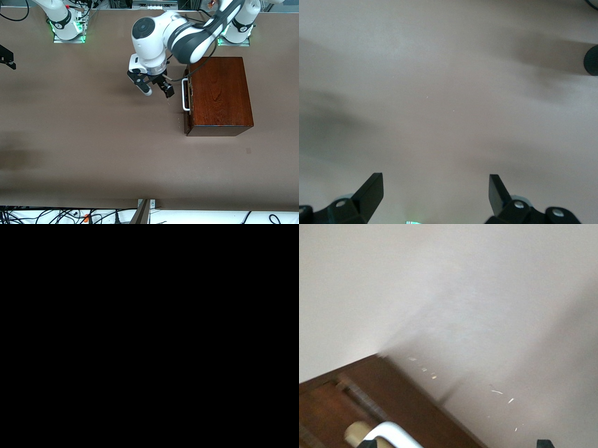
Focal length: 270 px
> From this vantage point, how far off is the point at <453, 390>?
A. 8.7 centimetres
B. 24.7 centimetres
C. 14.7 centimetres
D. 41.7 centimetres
D
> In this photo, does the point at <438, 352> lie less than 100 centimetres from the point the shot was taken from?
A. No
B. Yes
B
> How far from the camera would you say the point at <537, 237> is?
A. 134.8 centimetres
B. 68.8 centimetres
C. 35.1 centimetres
C
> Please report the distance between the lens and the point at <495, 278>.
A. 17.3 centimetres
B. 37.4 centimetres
B
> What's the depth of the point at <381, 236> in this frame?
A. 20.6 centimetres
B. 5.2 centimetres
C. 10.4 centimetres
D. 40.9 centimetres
D
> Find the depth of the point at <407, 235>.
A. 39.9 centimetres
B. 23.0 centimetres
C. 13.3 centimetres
A
